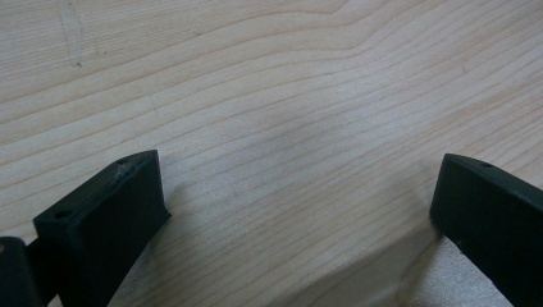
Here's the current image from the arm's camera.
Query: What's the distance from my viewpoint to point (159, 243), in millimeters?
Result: 93mm
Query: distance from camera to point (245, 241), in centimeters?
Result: 9.4cm
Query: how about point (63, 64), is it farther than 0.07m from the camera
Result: yes
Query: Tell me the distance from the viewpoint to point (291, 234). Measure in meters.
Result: 0.094m
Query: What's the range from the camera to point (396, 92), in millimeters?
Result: 119mm
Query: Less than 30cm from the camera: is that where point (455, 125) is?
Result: yes
